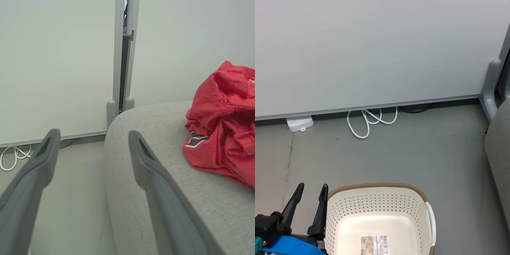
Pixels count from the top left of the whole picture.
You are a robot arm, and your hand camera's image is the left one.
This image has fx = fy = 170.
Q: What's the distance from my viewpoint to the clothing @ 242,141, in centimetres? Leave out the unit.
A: 23.8
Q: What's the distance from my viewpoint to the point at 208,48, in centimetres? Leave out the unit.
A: 71.9
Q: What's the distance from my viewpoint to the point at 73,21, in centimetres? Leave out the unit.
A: 51.4
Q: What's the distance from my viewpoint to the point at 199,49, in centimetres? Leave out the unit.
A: 71.2
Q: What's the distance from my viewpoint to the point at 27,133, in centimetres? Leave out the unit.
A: 68.7
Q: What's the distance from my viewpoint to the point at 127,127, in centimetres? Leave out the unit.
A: 41.3
